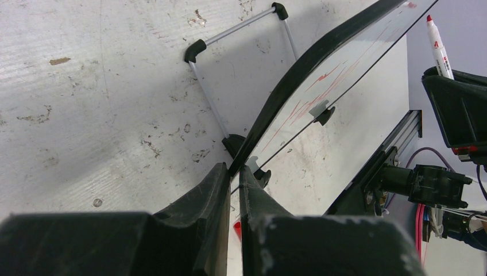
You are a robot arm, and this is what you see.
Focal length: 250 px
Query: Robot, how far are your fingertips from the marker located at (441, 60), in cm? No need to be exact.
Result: 24cm
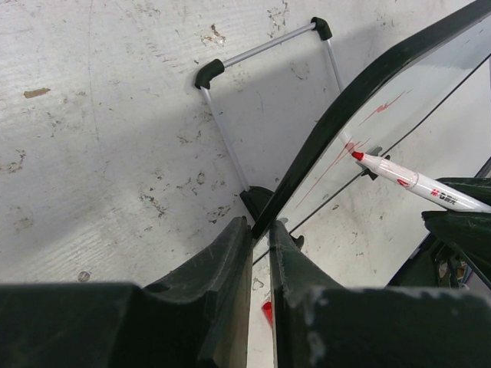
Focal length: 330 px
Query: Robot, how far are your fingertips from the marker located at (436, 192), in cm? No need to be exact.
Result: 9cm
